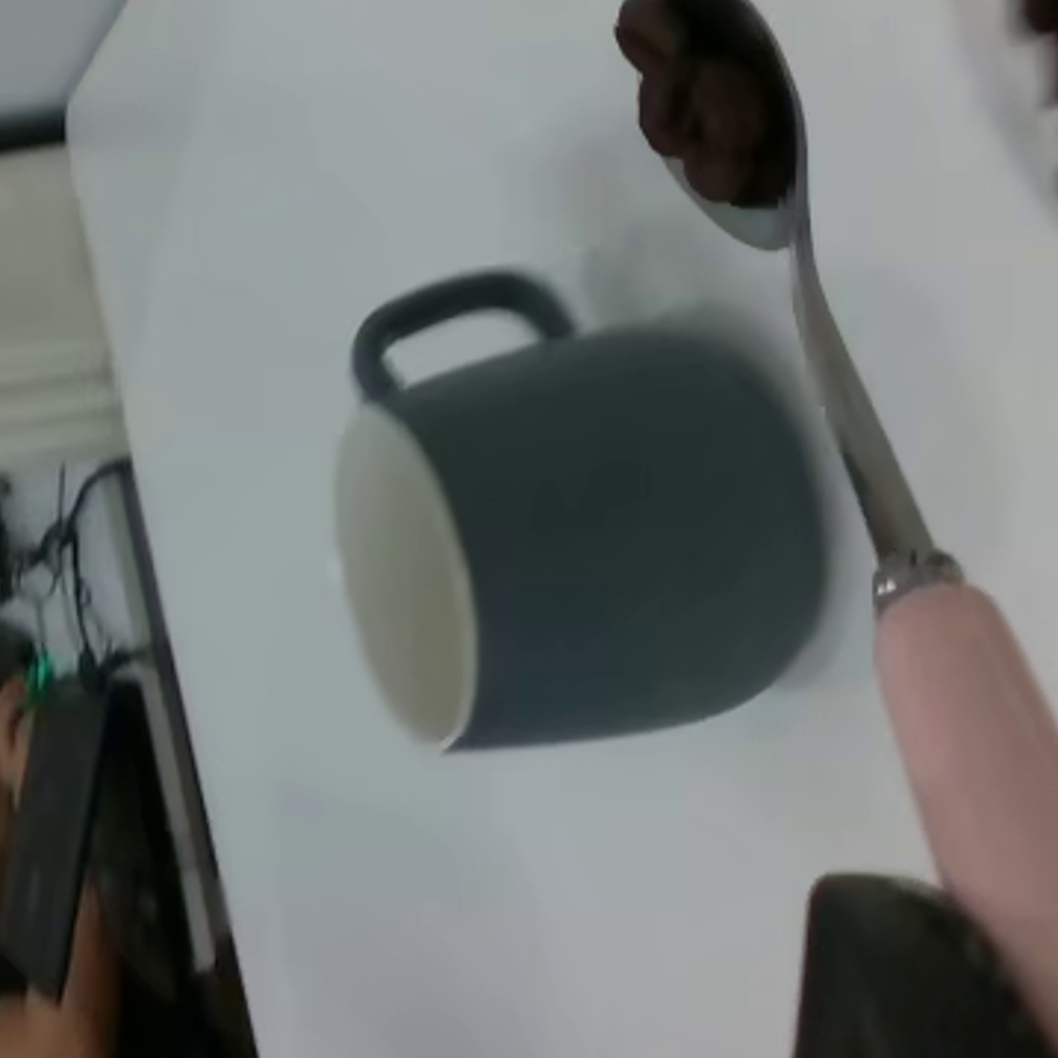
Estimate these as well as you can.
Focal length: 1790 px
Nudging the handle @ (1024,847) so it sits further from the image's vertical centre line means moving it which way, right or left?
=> right
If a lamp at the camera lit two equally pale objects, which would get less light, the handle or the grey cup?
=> the grey cup
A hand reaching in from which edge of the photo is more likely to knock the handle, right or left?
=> right
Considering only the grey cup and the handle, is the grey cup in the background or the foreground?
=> the background
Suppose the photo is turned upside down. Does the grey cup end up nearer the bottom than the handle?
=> yes
